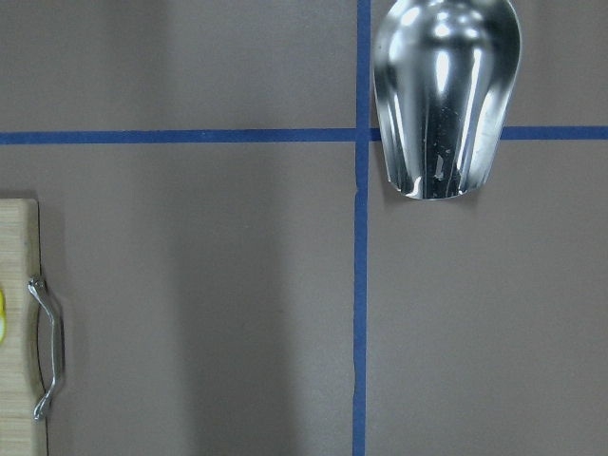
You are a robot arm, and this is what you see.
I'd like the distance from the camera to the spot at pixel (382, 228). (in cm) 33.9
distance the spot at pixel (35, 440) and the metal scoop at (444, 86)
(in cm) 41.6
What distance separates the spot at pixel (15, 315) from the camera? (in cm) 34.5
